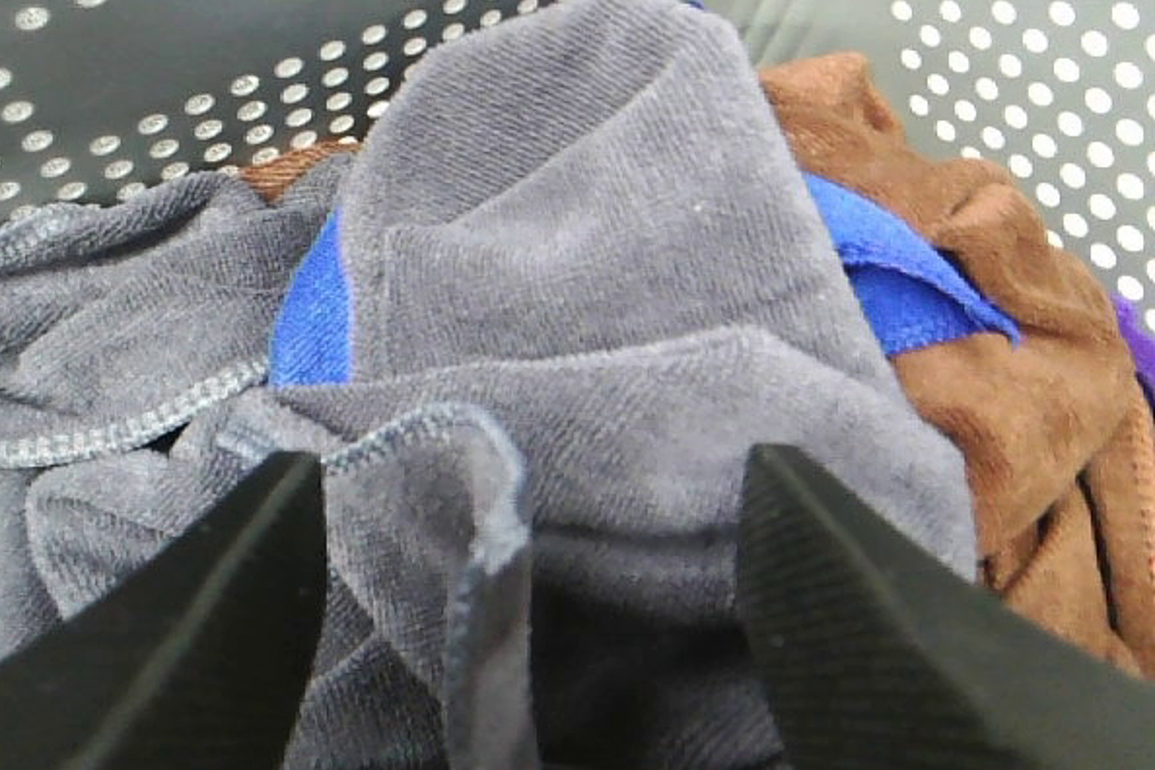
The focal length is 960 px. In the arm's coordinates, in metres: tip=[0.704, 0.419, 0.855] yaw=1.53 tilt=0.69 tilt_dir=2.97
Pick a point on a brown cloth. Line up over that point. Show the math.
Brown cloth: pixel (1019, 387)
Where the gripper would land: (528, 516)
Error right in the picture: about 0.105 m
Error up in the picture: about 0.030 m
Picture right, in the arm's axes = (cos(yaw), sin(yaw)) = (cos(1.53), sin(1.53)) = (0.041, 0.999)
Picture up, in the arm's axes = (-sin(yaw), cos(yaw)) = (-0.999, 0.041)
Move = error right * picture right + error up * picture up = 0.105 * (0.041, 0.999) + 0.030 * (-0.999, 0.041) = (-0.026, 0.106) m
Goal = tip + move = (0.704, 0.419) + (-0.026, 0.106) = (0.678, 0.525) m
Length of the move = sqrt((-0.026)^2 + 0.106^2) = 0.109 m
Lined up before the move (within 0.02 m)? 0.109 >= 0.02, so no
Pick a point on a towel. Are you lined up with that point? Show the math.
Towel: pixel (572, 288)
Where the gripper would land: (528, 516)
Error right in the picture: about 0.012 m
Error up in the picture: about 0.041 m
Picture right, in the arm's axes = (cos(yaw), sin(yaw)) = (cos(1.53), sin(1.53)) = (0.041, 0.999)
Picture up, in the arm's axes = (-sin(yaw), cos(yaw)) = (-0.999, 0.041)
Move = error right * picture right + error up * picture up = 0.012 * (0.041, 0.999) + 0.041 * (-0.999, 0.041) = (-0.040, 0.014) m
Goal = tip + move = (0.704, 0.419) + (-0.040, 0.014) = (0.664, 0.433) m
Length of the move = sqrt((-0.040)^2 + 0.014^2) = 0.042 m
Lined up (within 0.02 m)? 0.042 >= 0.02, so no
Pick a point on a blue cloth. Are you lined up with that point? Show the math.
Blue cloth: pixel (893, 279)
Where the gripper would land: (528, 516)
Error right in the picture: about 0.079 m
Error up in the picture: about 0.050 m
Picture right, in the arm's axes = (cos(yaw), sin(yaw)) = (cos(1.53), sin(1.53)) = (0.041, 0.999)
Picture up, in the arm's axes = (-sin(yaw), cos(yaw)) = (-0.999, 0.041)
Move = error right * picture right + error up * picture up = 0.079 * (0.041, 0.999) + 0.050 * (-0.999, 0.041) = (-0.047, 0.081) m
Goal = tip + move = (0.704, 0.419) + (-0.047, 0.081) = (0.657, 0.500) m
Length of the move = sqrt((-0.047)^2 + 0.081^2) = 0.094 m
Lined up (within 0.02 m)? 0.094 >= 0.02, so no
